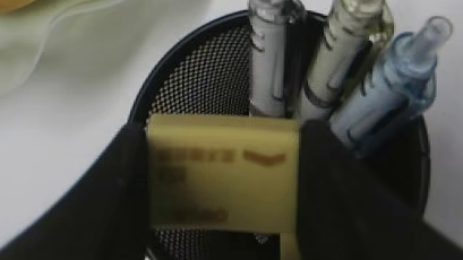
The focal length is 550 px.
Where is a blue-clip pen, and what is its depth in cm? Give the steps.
Location: (399, 89)
Edges: (375, 64), (427, 107)
Apparent span = √((427 − 375)² + (107 − 64)²) = 67 px
Real span ≈ 1.5 cm
Distance from the camera = focal length × real span ÷ apparent span = 550 × 1.5 ÷ 67 = 12.3 cm
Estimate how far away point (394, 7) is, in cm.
24.7
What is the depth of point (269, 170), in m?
0.11
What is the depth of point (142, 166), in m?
0.10
